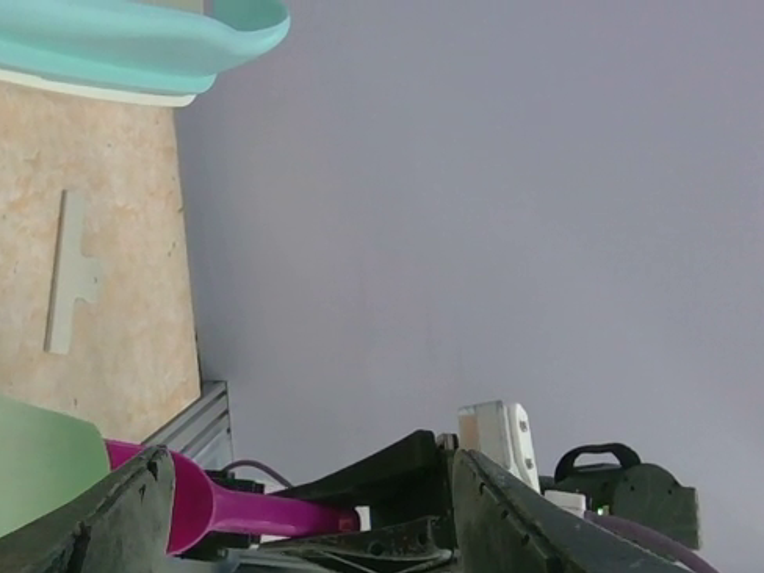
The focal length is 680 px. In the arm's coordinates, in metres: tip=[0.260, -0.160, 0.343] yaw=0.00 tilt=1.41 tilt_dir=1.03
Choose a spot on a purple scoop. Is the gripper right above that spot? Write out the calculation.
Purple scoop: pixel (210, 508)
Spot straight below the gripper: left of the image
Offset right in the image: about 0.206 m
Offset up in the image: about -0.021 m
Image right, in the arm's axes = (cos(yaw), sin(yaw)) = (cos(0.00), sin(0.00)) = (1.000, 0.000)
Image up, in the arm's axes = (-sin(yaw), cos(yaw)) = (0.000, 1.000)
Move = offset right * image right + offset up * image up = 0.206 * (1.000, 0.000) + (-0.021) * (0.000, 1.000) = (0.206, -0.021) m
New position = tip + move = (0.260, -0.160) + (0.206, -0.021) = (0.466, -0.181) m
Distance to move = sqrt(0.206^2 + (-0.021)^2) = 0.207 m
Lined up (within 0.02 m)? 0.207 >= 0.02, so no
